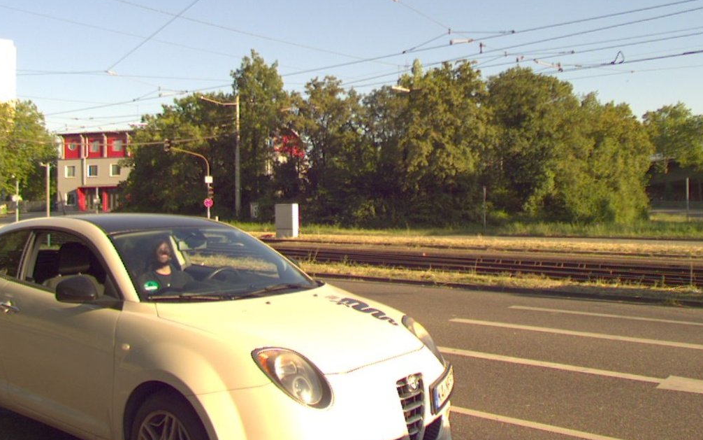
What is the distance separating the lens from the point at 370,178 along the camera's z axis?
52.0 meters

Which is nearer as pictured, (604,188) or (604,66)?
(604,66)

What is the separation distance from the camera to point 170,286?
4.97 metres

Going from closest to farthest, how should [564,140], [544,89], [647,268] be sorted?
[647,268], [544,89], [564,140]

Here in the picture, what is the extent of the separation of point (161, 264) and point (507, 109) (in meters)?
45.9

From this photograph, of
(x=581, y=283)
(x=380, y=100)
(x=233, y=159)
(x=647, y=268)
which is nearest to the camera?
(x=581, y=283)

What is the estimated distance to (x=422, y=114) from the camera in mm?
46642

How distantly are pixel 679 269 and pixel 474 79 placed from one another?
99.9 feet

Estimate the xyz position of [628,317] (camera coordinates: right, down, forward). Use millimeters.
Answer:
(3681, 1260, 9607)

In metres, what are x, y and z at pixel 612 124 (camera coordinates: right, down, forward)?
(21.94, -7.87, 60.11)

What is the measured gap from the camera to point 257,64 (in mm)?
59875

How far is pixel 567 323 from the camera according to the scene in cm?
917

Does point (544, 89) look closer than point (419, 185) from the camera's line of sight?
Yes

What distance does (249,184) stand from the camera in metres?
61.4

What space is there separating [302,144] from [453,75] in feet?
41.6

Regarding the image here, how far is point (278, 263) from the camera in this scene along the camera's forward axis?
15.7ft

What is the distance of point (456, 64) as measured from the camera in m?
47.0

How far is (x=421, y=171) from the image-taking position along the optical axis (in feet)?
156

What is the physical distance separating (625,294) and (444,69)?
125ft

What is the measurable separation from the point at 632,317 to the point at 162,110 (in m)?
58.3

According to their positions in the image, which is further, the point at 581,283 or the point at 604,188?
the point at 604,188

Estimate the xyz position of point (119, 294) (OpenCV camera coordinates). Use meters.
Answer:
(-1.89, 0.58, 5.58)

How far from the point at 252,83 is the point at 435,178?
19156 mm
